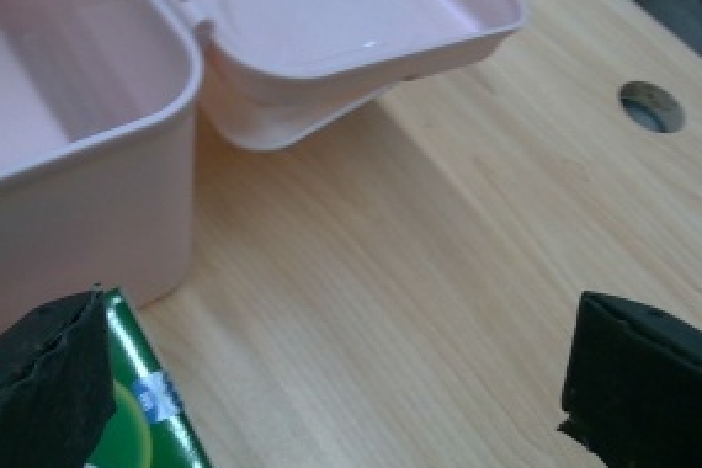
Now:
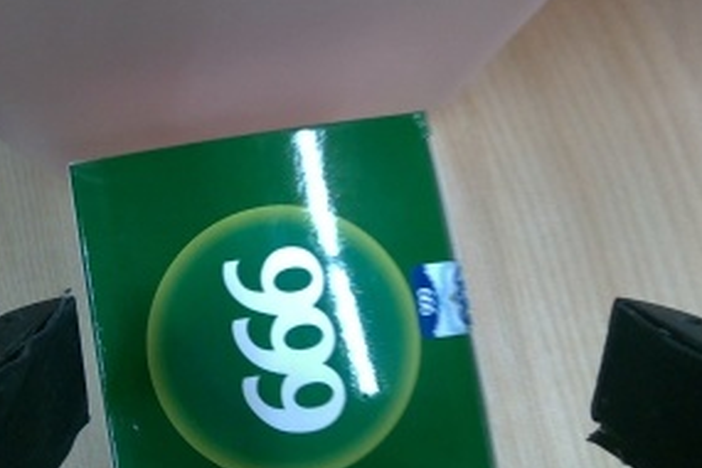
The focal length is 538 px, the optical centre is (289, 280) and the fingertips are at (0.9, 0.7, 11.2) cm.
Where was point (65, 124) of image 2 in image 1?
out of view
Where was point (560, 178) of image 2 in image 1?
[289, 295]
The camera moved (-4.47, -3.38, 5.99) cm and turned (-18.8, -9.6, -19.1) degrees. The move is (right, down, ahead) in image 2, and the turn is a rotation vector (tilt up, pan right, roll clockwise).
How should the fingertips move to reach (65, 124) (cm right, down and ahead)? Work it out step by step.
Same point in image 1: out of view, so can't triangulate
Estimated depth ≈ 13.4 cm
Right of the camera = (x − centre x) × depth ÷ focal length = (65 − 289) × 13.4 ÷ 538 = -5.6 cm
Down from the camera = (y − centre y) × depth ÷ focal length = (124 − 280) × 13.4 ÷ 538 = -3.9 cm
Offset = (right, down, depth) − fingertips = (-5.6, -3.9, 13.4) − (0.9, 0.7, 11.2) = (-6.5, -4.6, 2.2) cm
Between the fingers? no
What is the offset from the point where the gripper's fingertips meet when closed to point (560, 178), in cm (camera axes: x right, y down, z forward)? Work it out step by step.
Same point in image 1: (289, 295)
Lens distortion: small
Corrected for the turn = (289, 295) rotated by (18.8, 9.6, 19.1) degrees = (407, 130)
Parallax in x = 407 − 560 = -153 px
Pixels from centre = 407 − 289 = 118 px
Depth = (focal length × move right − pixels from centre × move ahead) ÷ parallax = (538 × (-4.47) − 118 × 5.99) ÷ (-153) = (-2404.86 − 706.82) ÷ (-153) = -3111.68 ÷ (-153) = 20.3 cm
Right of the camera = (x − centre x) × depth ÷ focal length = (560 − 289) × 20.3 ÷ 538 = 10.2 cm
Down from the camera = (y − centre y) × depth ÷ focal length = (178 − 280) × 20.3 ÷ 538 = -3.8 cm
Offset = (right, down, depth) − fingertips = (10.2, -3.8, 20.3) − (0.9, 0.7, 11.2) = (9.3, -4.5, 9.1) cm
Between the fingers? no
